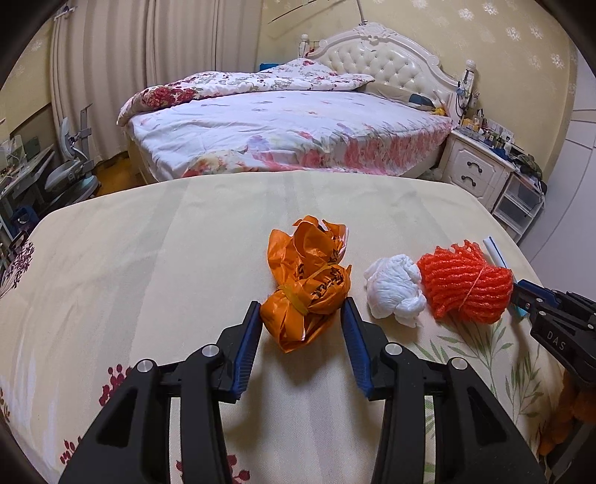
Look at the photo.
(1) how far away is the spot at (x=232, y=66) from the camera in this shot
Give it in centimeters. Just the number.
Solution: 198.0
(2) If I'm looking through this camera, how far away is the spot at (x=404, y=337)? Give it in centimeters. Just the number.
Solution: 13.6
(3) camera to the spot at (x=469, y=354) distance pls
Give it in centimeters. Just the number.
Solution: 12.4
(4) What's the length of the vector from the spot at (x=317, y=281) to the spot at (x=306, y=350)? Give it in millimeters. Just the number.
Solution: 50
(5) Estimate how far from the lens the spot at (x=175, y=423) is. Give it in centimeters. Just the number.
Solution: 8.8
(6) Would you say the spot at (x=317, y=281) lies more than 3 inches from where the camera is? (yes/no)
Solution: Yes.
